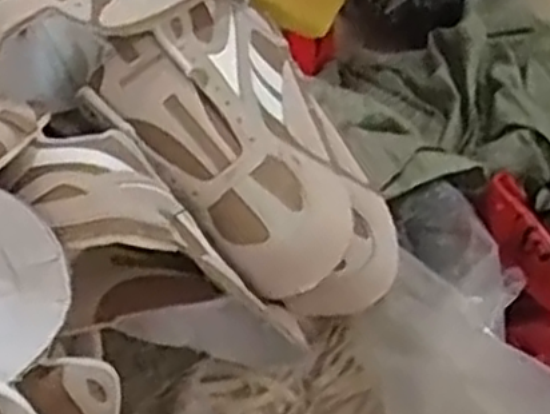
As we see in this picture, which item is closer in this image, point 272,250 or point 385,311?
point 272,250

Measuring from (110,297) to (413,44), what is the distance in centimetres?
77.1

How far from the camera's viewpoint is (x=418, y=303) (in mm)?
693

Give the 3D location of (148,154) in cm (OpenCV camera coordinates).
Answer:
(-8.7, -3.6, 62.2)

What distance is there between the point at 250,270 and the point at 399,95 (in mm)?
565

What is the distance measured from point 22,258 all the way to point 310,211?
0.618ft

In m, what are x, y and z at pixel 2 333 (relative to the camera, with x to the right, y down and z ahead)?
(-0.151, 0.070, 0.502)

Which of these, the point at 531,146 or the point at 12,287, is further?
the point at 531,146

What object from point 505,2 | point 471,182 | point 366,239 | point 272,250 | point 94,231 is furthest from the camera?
point 505,2

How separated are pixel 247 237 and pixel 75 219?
0.120 metres

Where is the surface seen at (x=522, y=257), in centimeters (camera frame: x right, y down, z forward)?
(20.0, 4.0, 73.7)

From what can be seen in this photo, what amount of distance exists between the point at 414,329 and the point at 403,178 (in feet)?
0.607

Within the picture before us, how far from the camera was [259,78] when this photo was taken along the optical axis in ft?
2.156

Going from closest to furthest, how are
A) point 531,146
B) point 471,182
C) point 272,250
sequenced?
point 272,250, point 471,182, point 531,146

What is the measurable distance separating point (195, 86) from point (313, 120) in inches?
3.63

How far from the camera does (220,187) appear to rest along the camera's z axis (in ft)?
2.020

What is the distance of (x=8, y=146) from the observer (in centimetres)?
53.2

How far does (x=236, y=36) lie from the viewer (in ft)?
2.169

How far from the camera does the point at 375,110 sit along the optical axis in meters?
0.892

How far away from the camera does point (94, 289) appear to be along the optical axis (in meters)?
0.599

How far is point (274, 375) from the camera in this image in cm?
71.0

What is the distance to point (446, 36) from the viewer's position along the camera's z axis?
1.120 metres
